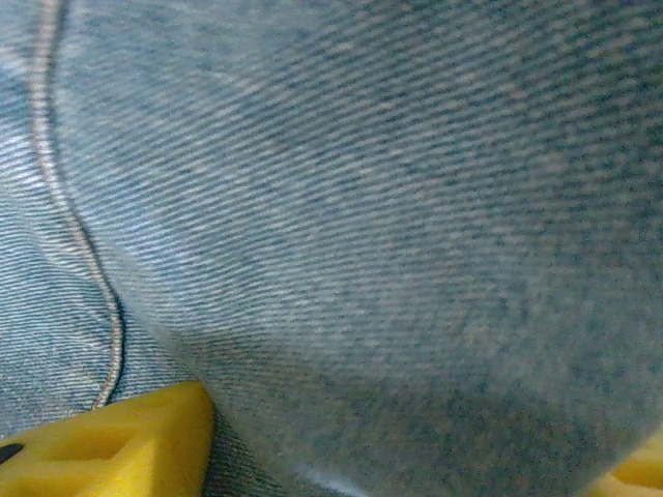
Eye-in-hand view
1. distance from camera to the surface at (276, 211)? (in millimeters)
That's 65 millimeters.
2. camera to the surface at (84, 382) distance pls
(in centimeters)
Approximately 10.0 centimeters.
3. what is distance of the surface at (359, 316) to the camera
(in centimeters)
About 6.4 centimeters from the camera.
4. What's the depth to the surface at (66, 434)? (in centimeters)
Its depth is about 6.7 centimeters.
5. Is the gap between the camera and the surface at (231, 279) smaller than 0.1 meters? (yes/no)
yes
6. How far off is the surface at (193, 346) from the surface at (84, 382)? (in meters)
0.044 meters
